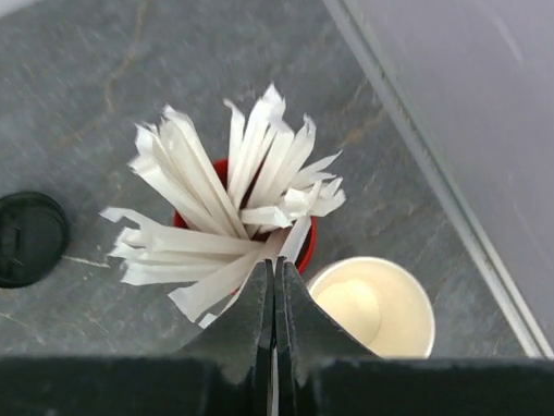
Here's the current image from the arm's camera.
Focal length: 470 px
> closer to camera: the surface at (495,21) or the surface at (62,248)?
Going with the surface at (495,21).
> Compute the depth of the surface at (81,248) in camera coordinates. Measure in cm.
It's 50.5 cm away.
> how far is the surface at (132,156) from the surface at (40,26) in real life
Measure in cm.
approx 20.0 cm
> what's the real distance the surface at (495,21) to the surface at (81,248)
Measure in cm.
That's roughly 44.7 cm.
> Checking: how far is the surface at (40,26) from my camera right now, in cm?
56.0 cm or so.
